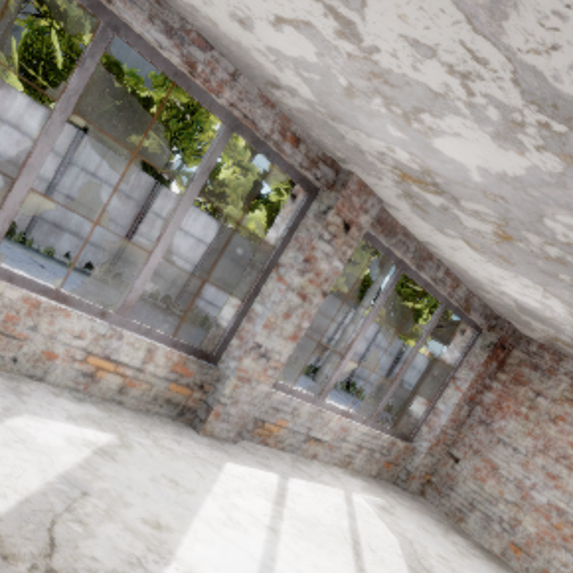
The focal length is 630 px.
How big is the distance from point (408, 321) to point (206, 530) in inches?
1345

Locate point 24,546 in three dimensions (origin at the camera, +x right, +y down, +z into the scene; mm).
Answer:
(-1353, 1362, 3215)

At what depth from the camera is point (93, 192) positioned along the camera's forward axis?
21002 millimetres

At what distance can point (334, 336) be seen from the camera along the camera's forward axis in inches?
1191

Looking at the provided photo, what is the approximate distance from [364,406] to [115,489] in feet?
87.7

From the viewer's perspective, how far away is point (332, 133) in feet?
19.2

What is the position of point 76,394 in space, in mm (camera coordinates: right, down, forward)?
(-1914, 1027, 5870)

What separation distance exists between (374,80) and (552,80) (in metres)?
1.45

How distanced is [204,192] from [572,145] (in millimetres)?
28238

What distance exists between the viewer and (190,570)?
12.6ft

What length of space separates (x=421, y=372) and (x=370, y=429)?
91.5 feet

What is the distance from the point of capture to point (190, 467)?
5.63 metres

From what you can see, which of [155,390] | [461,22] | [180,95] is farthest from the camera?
[180,95]

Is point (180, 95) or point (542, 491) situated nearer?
point (542, 491)

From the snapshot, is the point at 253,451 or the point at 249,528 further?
the point at 253,451

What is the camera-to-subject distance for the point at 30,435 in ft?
14.9

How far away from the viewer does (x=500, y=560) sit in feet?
29.1

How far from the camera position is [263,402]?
24.4ft

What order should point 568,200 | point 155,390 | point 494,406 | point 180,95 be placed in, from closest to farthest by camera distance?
1. point 568,200
2. point 155,390
3. point 494,406
4. point 180,95

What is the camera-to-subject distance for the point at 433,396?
10000 mm

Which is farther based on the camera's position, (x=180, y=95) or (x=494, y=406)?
(x=180, y=95)

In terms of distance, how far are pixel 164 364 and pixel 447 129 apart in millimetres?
3670

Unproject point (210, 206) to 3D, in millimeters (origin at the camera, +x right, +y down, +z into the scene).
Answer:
(-3407, -3439, 30557)
